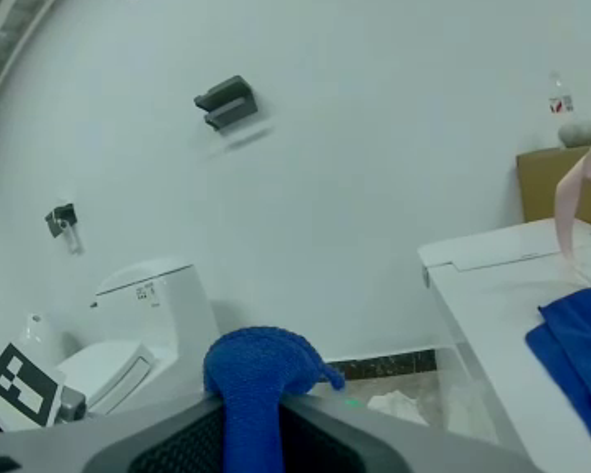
Say which is nearer to the lens: point (96, 339) or point (281, 122).
Point (281, 122).
Say which is nearer to the lens: point (366, 298) or point (66, 276).
Point (366, 298).
Say which is nearer to the lens: point (299, 114) or point (84, 138).
Point (299, 114).
is point (237, 115) further away than 43 inches from cam
No.
